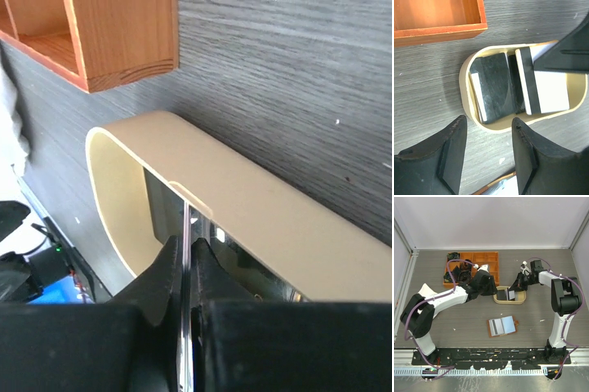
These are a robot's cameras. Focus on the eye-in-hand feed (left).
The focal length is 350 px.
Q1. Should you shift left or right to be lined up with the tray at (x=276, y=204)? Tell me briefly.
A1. The answer is right.

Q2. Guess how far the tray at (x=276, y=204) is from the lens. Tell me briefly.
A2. I'd say 12.6 cm.

